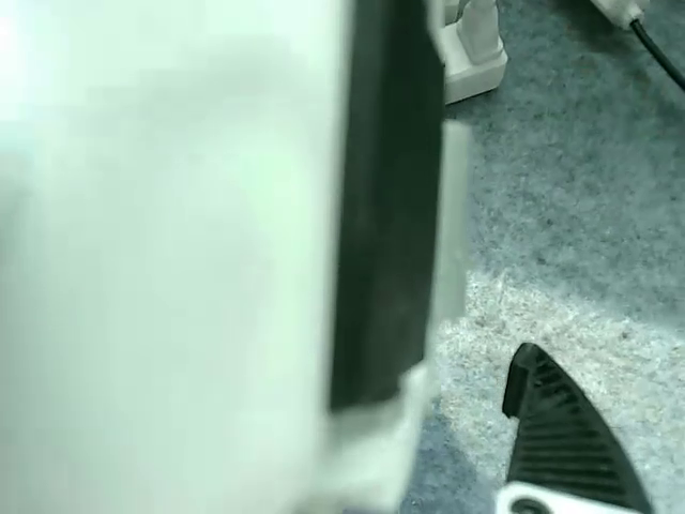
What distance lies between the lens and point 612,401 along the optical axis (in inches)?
7.57

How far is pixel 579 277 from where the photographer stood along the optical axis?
0.208 meters

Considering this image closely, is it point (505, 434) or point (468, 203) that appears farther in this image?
point (468, 203)

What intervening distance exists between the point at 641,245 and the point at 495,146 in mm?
78

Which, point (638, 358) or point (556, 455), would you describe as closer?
point (556, 455)

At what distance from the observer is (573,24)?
24.9 centimetres

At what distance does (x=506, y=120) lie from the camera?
232 mm

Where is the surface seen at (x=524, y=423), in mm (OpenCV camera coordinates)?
(33, 32, 94)

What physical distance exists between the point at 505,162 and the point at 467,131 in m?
0.024

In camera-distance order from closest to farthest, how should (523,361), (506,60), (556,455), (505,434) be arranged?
(556,455)
(523,361)
(505,434)
(506,60)

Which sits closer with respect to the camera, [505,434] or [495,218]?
[505,434]

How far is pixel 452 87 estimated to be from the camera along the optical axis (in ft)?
0.773

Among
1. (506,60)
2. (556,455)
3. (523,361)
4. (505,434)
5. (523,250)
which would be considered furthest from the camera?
(506,60)

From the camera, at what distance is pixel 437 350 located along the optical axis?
0.199 m

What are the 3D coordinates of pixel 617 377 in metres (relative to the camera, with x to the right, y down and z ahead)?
(0.105, 0.048, 0.195)

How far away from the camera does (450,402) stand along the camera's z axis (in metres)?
0.193

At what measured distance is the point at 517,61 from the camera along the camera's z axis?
0.794ft

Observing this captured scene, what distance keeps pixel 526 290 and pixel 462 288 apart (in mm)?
27

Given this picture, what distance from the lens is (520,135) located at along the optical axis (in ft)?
0.752

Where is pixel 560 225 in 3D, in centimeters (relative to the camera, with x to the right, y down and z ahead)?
(9.1, -1.4, 21.5)

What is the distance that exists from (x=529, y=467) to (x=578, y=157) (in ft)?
0.585

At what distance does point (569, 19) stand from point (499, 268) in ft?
0.467

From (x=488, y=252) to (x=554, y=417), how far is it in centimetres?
12.5
